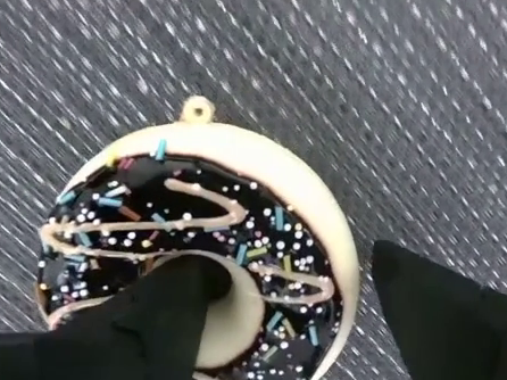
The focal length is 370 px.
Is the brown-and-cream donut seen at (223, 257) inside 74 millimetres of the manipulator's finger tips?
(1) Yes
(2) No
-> 1
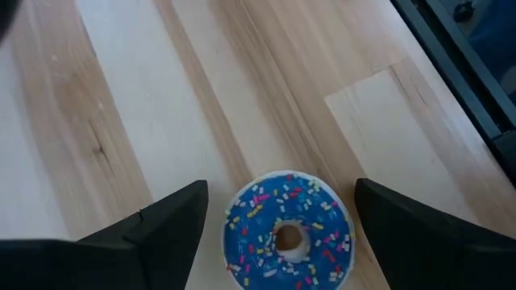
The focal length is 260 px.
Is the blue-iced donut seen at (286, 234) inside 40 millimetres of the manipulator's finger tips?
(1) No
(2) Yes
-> 2
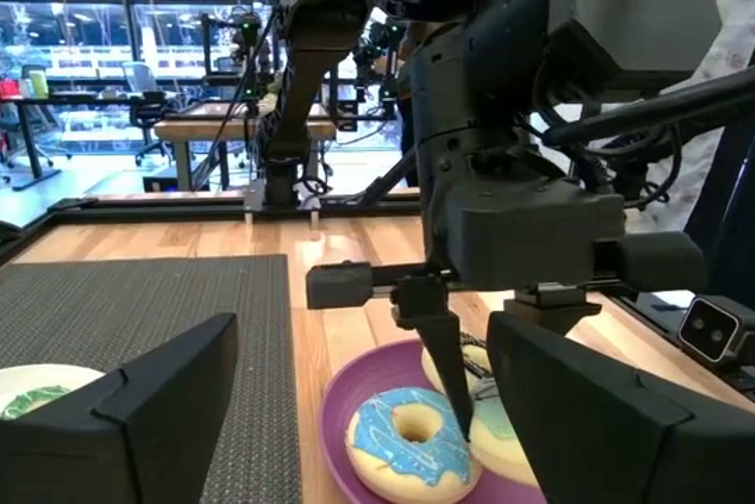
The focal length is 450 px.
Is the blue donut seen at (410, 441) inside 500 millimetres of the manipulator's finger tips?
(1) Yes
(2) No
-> 1
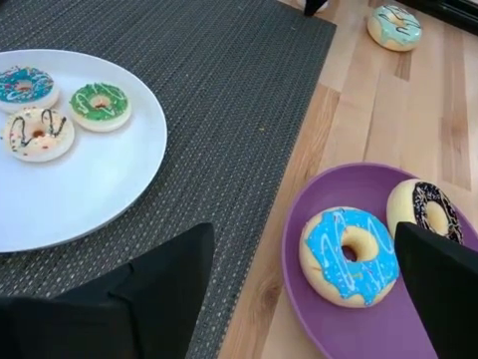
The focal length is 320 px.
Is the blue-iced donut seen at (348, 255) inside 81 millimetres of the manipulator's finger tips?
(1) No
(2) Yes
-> 1
